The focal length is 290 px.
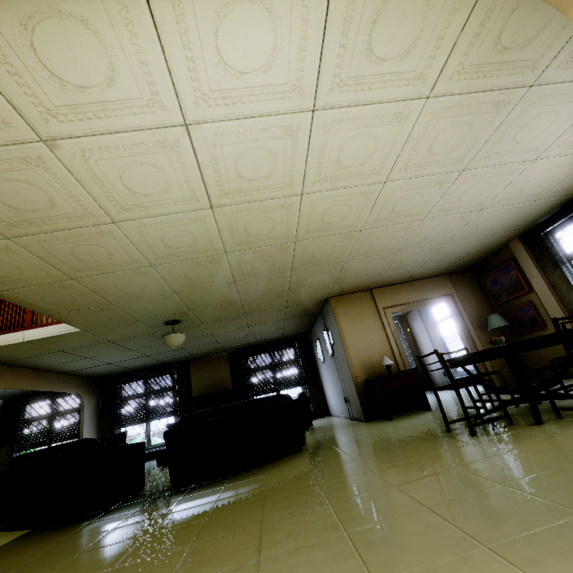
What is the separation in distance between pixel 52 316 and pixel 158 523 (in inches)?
145

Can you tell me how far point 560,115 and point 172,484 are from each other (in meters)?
6.03

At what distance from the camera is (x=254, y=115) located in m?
2.21

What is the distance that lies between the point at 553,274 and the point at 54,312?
880 centimetres

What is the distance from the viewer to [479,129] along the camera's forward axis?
2.88 metres

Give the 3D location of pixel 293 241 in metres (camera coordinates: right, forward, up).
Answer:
(0.10, 4.10, 0.65)

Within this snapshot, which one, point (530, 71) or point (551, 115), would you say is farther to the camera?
point (551, 115)

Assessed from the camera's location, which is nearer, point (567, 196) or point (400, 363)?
point (567, 196)

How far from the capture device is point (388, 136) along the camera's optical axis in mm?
2707

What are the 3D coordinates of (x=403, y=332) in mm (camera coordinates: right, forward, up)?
(4397, 10781, -1735)

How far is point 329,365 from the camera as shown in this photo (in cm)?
817

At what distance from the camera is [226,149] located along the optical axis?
2.44 meters

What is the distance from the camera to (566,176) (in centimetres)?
413

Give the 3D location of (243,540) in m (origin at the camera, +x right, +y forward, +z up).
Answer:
(-0.27, 1.84, -1.63)

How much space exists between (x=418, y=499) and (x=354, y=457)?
155cm

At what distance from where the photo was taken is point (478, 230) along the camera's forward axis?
205 inches

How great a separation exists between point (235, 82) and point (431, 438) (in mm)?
3977

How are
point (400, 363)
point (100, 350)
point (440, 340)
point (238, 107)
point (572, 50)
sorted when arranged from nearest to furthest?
point (238, 107) < point (572, 50) < point (400, 363) < point (100, 350) < point (440, 340)

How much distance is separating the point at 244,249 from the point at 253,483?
2.85 meters

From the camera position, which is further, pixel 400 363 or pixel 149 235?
pixel 400 363

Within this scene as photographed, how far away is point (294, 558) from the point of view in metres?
1.49

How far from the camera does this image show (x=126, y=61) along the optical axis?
172 cm

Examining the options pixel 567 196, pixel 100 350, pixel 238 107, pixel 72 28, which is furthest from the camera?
pixel 100 350
